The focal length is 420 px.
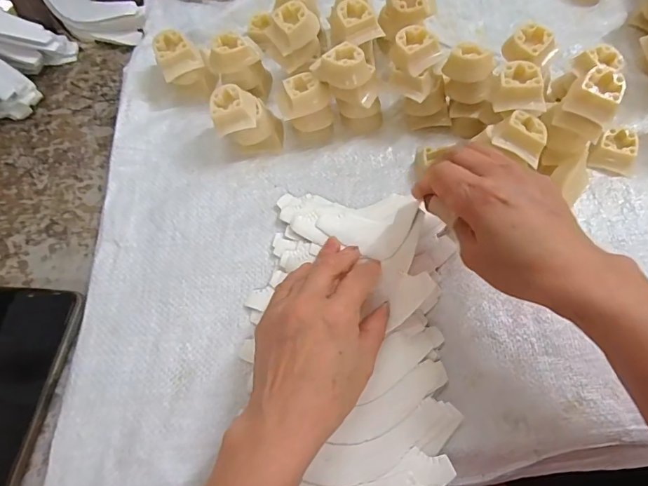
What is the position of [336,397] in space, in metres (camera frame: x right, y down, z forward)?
(0.008, 0.089, 0.237)

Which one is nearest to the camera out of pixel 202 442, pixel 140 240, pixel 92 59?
pixel 202 442

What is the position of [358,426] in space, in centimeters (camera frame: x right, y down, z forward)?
(2.3, 12.1, 26.9)

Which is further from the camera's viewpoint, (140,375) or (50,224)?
(50,224)

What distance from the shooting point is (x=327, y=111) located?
0.385 m

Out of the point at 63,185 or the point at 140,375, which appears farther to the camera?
the point at 63,185

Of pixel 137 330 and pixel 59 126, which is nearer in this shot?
pixel 137 330

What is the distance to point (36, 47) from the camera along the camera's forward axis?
17.46 inches

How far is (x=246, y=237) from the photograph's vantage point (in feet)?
1.163

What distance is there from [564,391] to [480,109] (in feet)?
0.787

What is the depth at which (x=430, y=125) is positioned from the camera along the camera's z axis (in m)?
0.389

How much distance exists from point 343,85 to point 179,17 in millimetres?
229

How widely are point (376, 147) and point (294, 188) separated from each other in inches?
3.36

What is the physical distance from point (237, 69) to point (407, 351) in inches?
11.66

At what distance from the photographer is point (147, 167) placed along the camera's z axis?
39.3cm

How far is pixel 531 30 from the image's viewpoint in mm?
358

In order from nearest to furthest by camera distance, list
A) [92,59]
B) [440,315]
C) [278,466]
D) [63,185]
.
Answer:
[278,466]
[440,315]
[63,185]
[92,59]

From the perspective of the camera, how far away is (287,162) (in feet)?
1.267

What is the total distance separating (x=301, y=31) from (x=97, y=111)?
0.712 feet

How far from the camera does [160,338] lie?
1.040ft

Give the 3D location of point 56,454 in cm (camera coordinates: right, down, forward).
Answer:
(-17.3, 13.8, 28.2)

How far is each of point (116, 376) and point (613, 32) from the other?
1.885 feet

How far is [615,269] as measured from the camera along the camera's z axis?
0.714ft
